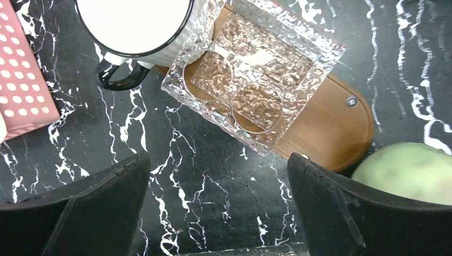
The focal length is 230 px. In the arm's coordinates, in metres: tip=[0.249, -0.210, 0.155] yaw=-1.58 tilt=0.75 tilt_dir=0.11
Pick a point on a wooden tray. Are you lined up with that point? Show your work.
Wooden tray: at (328, 134)
Where the gripper would land if lowered straight down: (232, 130)
Offset right in the picture ≈ 0.105 m
Offset up in the picture ≈ 0.001 m
Picture right, in the arm's axes = (cos(yaw), sin(yaw)) = (cos(-1.58), sin(-1.58)) = (-0.009, -1.000)
Picture up, in the arm's axes = (-sin(yaw), cos(yaw)) = (1.000, -0.009)
Move = offset right × picture right + offset up × picture up = 0.105 × (-0.009, -1.000) + 0.001 × (1.000, -0.009) = (0.000, -0.105) m
Target = tip + move = (0.249, -0.210) + (0.000, -0.105) = (0.249, -0.315) m
Distance to move = √(0.000² + (-0.105)²) = 0.105 m
Lined up (within 0.02 m)? 0.105 ≥ 0.02, so no
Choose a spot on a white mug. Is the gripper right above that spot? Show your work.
White mug: at (140, 29)
Where the gripper would land if lowered straight down: (232, 130)
Offset right in the picture ≈ -0.056 m
Offset up in the picture ≈ 0.086 m
Picture right, in the arm's axes = (cos(yaw), sin(yaw)) = (cos(-1.58), sin(-1.58)) = (-0.009, -1.000)
Picture up, in the arm's axes = (-sin(yaw), cos(yaw)) = (1.000, -0.009)
Move = offset right × picture right + offset up × picture up = -0.056 × (-0.009, -1.000) + 0.086 × (1.000, -0.009) = (0.087, 0.055) m
Target = tip + move = (0.249, -0.210) + (0.087, 0.055) = (0.336, -0.155) m
Distance to move = √(0.087² + 0.055²) = 0.103 m
Lined up (within 0.02 m)? 0.103 ≥ 0.02, so no
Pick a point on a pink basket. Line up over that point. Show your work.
Pink basket: at (29, 111)
Where the gripper would land if lowered straight down: (232, 130)
Offset right in the picture ≈ -0.233 m
Offset up in the picture ≈ 0.025 m
Picture right, in the arm's axes = (cos(yaw), sin(yaw)) = (cos(-1.58), sin(-1.58)) = (-0.009, -1.000)
Picture up, in the arm's axes = (-sin(yaw), cos(yaw)) = (1.000, -0.009)
Move = offset right × picture right + offset up × picture up = -0.233 × (-0.009, -1.000) + 0.025 × (1.000, -0.009) = (0.027, 0.233) m
Target = tip + move = (0.249, -0.210) + (0.027, 0.233) = (0.276, 0.023) m
Distance to move = √(0.027² + 0.233²) = 0.235 m
Lined up before moving (within 0.02 m)? 0.235 ≥ 0.02, so no
